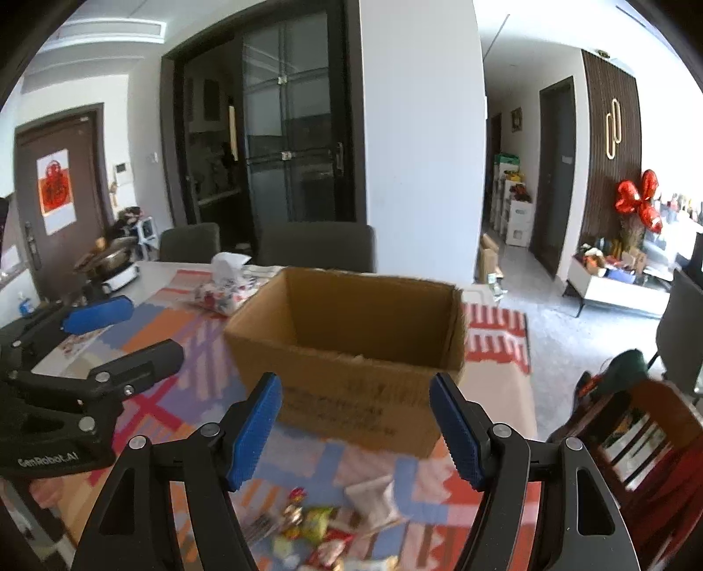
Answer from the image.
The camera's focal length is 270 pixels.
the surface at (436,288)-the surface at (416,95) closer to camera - The surface at (436,288)
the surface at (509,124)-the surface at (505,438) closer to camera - The surface at (505,438)
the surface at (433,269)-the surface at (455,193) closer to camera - The surface at (455,193)
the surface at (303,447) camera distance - 28.9 centimetres
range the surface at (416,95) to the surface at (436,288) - 119.9 centimetres
